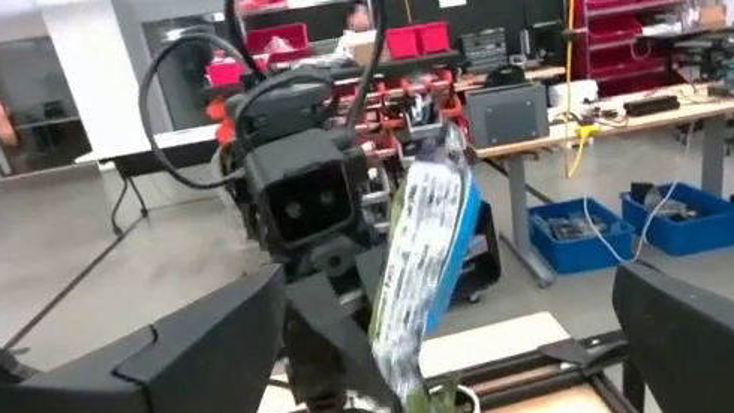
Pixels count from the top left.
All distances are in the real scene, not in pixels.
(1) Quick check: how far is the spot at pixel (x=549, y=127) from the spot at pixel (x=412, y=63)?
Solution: 0.70 m
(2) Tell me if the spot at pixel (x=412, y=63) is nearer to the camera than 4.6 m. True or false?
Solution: true
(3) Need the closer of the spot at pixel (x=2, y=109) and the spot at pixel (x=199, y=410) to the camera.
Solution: the spot at pixel (x=199, y=410)
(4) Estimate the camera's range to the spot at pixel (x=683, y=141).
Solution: 3.83 m
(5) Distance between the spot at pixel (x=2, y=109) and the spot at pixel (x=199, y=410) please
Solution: 6.38 m
